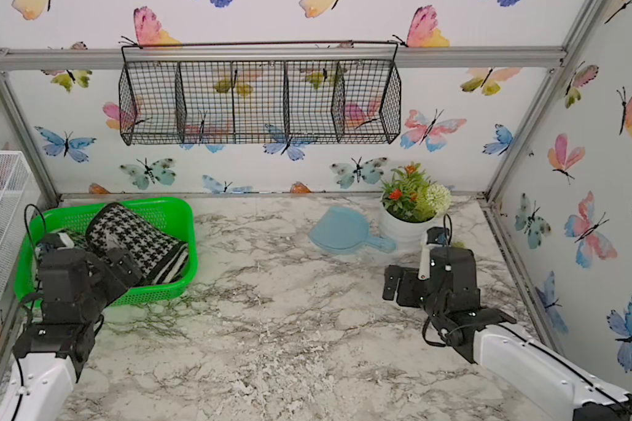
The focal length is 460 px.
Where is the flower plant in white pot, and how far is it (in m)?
(411, 204), 1.008 m
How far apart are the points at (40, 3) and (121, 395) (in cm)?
77.2
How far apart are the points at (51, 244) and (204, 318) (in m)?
0.40
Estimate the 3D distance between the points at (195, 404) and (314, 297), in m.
0.35
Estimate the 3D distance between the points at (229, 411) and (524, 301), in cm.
71.2
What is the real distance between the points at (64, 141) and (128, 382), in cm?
61.1
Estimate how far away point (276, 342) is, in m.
0.97
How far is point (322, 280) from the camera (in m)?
1.06
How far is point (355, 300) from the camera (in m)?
1.03
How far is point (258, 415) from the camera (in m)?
0.87
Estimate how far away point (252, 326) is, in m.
0.99
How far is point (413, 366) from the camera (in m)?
0.94
